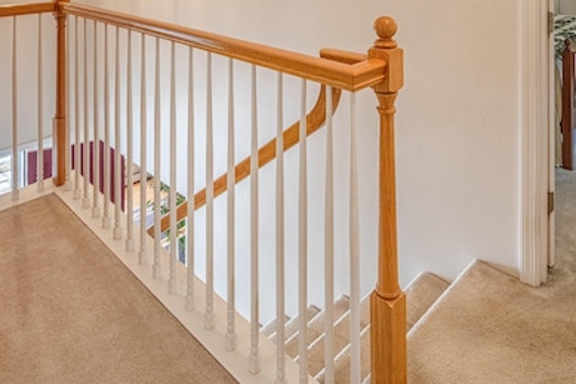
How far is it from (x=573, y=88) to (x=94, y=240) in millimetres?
2904

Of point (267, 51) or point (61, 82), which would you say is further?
point (61, 82)

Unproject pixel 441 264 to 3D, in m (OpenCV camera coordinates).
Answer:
(0.67, 0.31, 2.61)

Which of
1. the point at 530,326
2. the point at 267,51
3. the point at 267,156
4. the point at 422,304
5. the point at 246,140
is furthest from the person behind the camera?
the point at 246,140

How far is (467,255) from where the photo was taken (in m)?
2.51

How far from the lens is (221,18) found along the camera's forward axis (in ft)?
12.2

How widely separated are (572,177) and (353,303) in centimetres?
246

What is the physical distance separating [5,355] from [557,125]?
295cm

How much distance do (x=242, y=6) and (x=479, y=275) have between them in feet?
6.82

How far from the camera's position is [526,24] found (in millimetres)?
2096

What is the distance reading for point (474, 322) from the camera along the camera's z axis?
2.06 m

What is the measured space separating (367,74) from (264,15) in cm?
216

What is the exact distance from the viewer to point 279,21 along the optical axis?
3.23 meters

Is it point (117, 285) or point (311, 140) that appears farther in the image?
point (311, 140)

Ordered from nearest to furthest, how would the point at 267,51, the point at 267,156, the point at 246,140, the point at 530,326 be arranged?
the point at 267,51
the point at 530,326
the point at 267,156
the point at 246,140

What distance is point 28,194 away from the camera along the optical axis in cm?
295

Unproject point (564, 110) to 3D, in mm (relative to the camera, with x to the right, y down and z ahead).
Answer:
(1624, -479, 3499)

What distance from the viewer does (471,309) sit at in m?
2.14

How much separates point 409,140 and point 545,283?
0.79m

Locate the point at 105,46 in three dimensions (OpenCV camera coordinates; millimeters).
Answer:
(-741, -592, 2440)

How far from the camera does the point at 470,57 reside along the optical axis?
2.30 metres

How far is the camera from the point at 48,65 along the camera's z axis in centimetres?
555

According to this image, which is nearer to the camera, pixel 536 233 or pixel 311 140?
pixel 536 233
